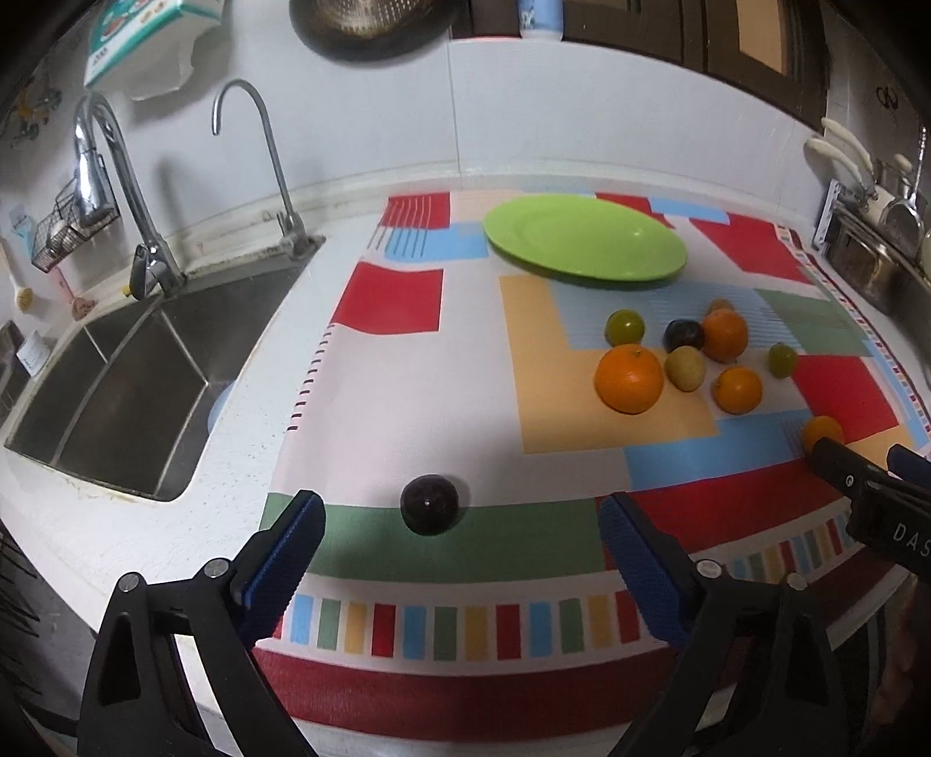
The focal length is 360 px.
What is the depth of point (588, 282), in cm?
29.0
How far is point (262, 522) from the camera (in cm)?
15.5
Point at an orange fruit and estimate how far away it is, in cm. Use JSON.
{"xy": [628, 374], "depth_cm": 17.9}
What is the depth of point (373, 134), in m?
0.383
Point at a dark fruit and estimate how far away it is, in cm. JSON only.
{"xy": [431, 498], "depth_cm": 14.8}
